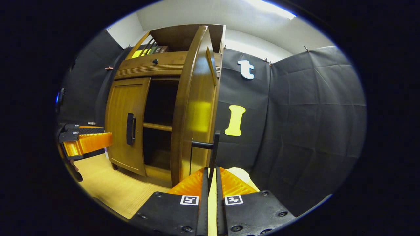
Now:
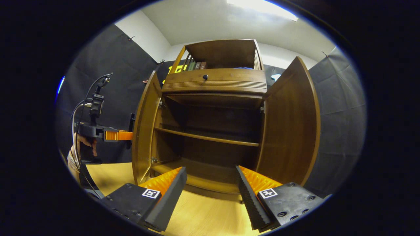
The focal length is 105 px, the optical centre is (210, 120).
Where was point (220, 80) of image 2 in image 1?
[170, 64]
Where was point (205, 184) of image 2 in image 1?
[161, 175]
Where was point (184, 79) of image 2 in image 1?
[136, 64]
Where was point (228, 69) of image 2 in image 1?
[182, 52]
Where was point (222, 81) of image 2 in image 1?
[172, 65]
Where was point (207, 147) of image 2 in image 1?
[164, 135]
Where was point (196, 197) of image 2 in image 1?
[156, 189]
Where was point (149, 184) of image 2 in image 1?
on the gripper
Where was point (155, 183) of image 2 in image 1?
on the gripper
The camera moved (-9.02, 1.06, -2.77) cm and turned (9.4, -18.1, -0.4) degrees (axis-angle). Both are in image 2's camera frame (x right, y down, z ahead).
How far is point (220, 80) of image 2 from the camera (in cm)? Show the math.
Same point in image 1: (170, 64)
Lens distortion: too large to triangulate
Depth ≈ 47.3 cm
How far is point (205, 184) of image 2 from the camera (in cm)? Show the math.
Same point in image 1: (161, 175)
Lens distortion: too large to triangulate
Depth ≈ 45.7 cm
